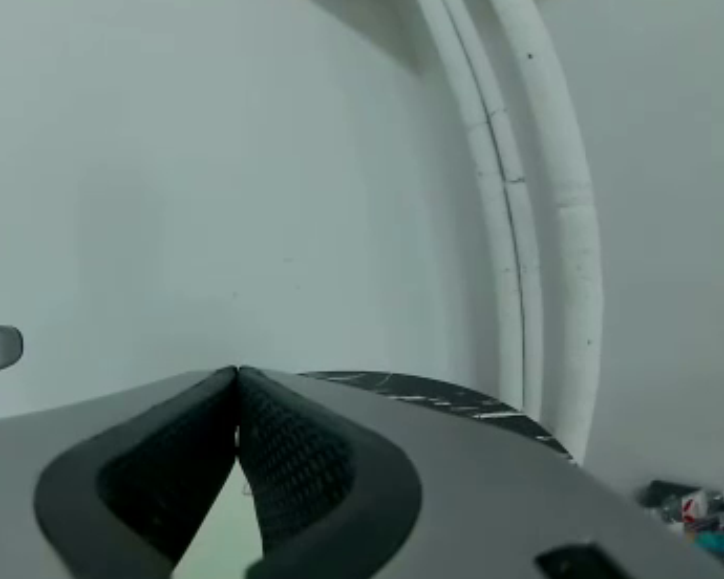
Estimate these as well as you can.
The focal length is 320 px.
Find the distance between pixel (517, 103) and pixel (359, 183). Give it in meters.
0.43m
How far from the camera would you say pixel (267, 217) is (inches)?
29in
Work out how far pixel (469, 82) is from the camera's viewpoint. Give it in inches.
26in
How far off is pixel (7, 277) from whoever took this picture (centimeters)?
41cm
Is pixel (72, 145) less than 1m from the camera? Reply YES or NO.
YES
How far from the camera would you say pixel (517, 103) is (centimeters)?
62cm
